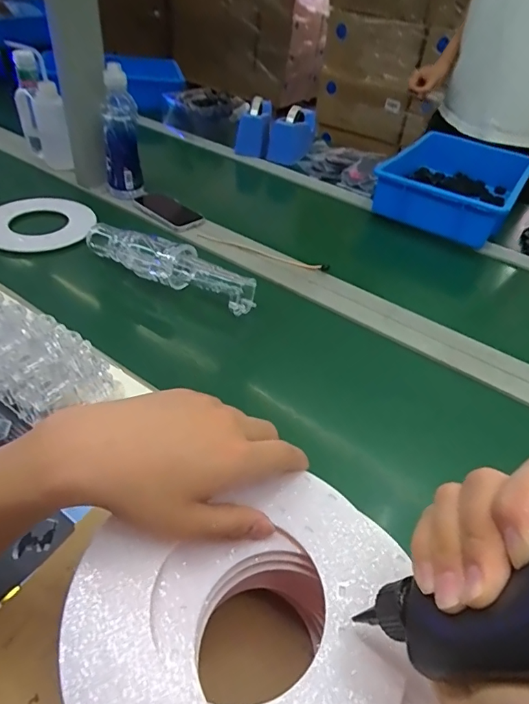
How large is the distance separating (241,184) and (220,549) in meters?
1.143

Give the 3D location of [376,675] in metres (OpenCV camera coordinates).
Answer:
(0.061, 0.176, 0.246)

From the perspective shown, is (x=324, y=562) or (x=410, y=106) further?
(x=410, y=106)

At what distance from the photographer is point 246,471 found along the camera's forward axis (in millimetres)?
279

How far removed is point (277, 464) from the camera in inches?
11.80

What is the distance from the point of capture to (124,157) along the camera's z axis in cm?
86.8

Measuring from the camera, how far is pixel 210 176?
4.558 feet

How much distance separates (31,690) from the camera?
13.14 inches

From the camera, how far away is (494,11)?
3.645 ft

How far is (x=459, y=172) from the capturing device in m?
1.144

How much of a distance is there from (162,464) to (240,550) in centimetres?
9.0

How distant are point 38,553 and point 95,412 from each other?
23.4 centimetres

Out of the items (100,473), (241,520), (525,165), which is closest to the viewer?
(100,473)

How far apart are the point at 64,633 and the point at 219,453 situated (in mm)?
124

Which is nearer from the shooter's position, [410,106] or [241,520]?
[241,520]

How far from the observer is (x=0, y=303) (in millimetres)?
553

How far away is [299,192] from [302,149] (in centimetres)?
17.2

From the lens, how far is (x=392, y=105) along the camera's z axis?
189.2cm

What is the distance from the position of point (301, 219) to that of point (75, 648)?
1.420 metres

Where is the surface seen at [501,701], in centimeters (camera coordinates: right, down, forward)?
(8.1, 11.9, 15.4)

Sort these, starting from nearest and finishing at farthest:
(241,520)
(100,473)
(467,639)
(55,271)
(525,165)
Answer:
(467,639), (100,473), (241,520), (55,271), (525,165)

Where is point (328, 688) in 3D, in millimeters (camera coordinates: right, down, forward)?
(34, 179, 240)

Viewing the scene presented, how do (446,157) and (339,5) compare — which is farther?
(339,5)
